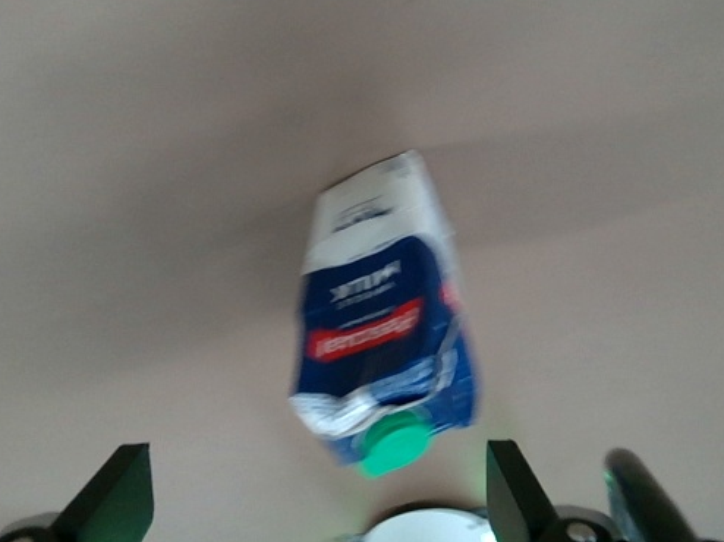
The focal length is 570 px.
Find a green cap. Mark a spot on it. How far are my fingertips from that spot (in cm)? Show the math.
Where the fingertips would meet: at (319, 450), depth ~ 16.4 cm
Green cap: at (397, 440), depth ~ 24.9 cm
Ahead = object depth - fingertip depth = 24.9 - 16.4 = 8.5 cm
Right of the fingertips ~ 2.9 cm
Down from the fingertips ~ 2.7 cm
Straight-line distance = sqrt(ahead**2 + right**2 + down**2) = sqrt(8.5**2 + 2.9**2 + 2.7**2) = 9.4 cm
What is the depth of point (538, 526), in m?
0.11
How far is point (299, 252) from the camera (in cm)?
44.1
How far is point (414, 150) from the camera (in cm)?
39.4
